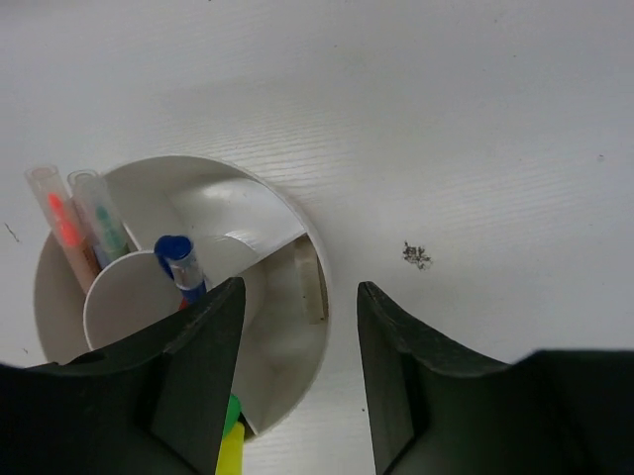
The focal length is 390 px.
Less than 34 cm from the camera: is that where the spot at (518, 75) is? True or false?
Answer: true
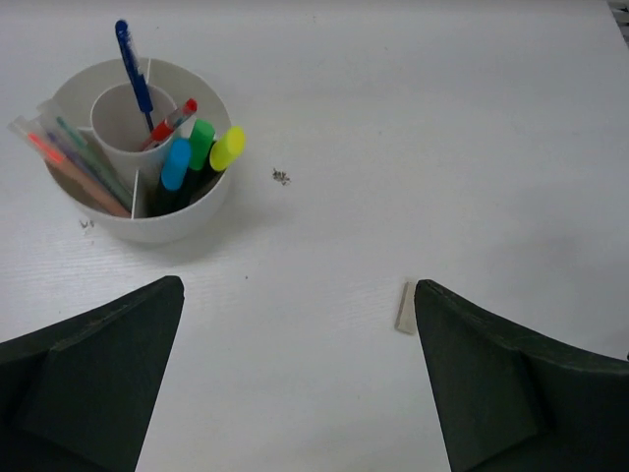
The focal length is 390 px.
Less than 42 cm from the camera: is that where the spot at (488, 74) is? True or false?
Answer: false
